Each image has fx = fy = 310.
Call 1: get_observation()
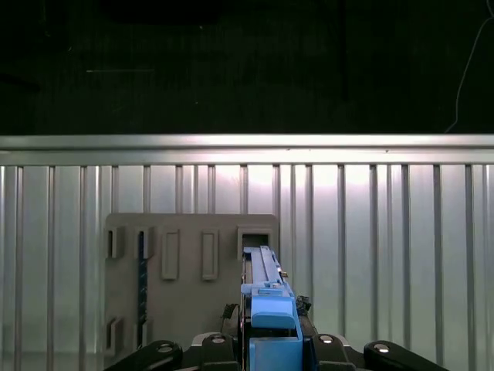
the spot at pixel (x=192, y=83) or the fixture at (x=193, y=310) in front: fixture at (x=193, y=310)
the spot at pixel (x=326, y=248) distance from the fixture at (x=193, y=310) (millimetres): 175
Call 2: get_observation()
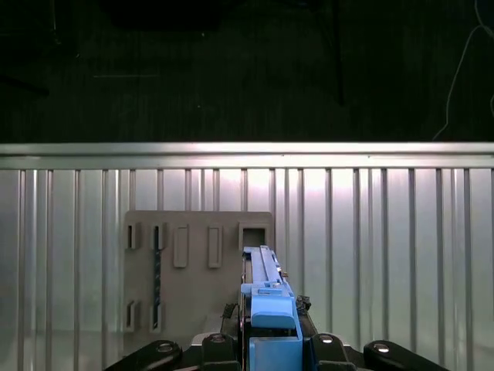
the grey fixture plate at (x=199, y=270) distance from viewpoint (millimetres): 419
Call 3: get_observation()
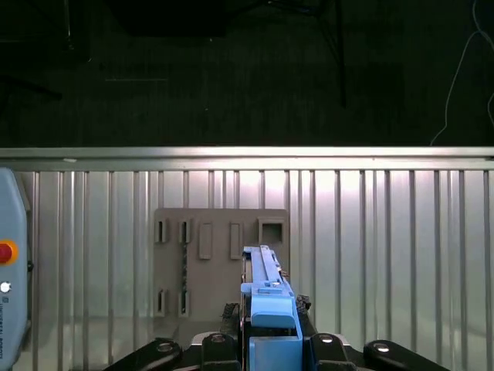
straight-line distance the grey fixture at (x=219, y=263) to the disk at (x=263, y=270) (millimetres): 283
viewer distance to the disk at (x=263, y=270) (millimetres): 195
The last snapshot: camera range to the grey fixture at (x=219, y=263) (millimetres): 467
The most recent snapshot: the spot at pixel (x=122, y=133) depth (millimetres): 1300
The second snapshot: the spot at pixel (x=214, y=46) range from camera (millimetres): 1253
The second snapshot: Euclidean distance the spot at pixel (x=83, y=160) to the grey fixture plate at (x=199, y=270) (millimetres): 226
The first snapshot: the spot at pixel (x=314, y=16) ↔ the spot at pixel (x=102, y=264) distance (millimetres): 1213
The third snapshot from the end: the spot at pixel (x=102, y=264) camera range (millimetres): 370
